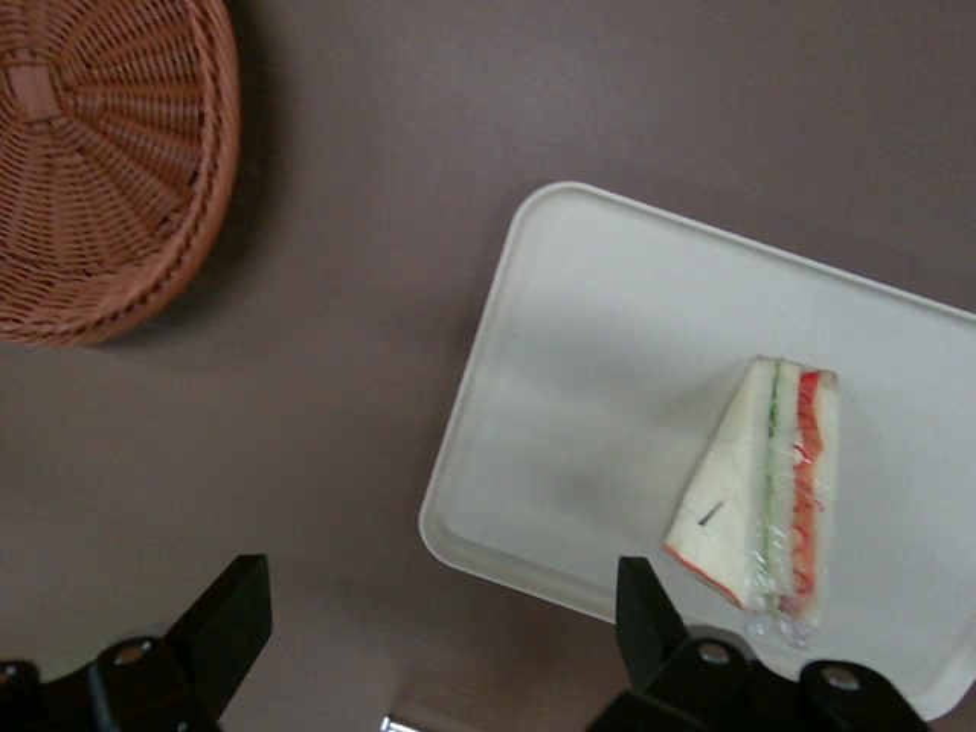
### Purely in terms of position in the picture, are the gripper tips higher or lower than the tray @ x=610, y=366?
lower

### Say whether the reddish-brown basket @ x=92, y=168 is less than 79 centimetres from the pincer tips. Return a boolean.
true

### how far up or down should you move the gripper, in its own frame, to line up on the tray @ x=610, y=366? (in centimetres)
up: 2.2 centimetres

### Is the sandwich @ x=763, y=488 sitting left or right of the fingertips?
right

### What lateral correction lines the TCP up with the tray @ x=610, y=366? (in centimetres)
right: 8.7 centimetres

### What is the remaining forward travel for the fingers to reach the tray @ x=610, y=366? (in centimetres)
approx. 20.9 centimetres

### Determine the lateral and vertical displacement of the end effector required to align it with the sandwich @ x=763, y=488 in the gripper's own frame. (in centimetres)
right: 15.3 centimetres, then down: 3.0 centimetres

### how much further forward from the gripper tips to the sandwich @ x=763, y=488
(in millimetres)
approx. 138 millimetres

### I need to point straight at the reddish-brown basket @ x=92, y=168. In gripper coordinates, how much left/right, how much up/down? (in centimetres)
left: 23.4 centimetres, then up: 14.4 centimetres

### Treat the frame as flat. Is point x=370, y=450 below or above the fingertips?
above

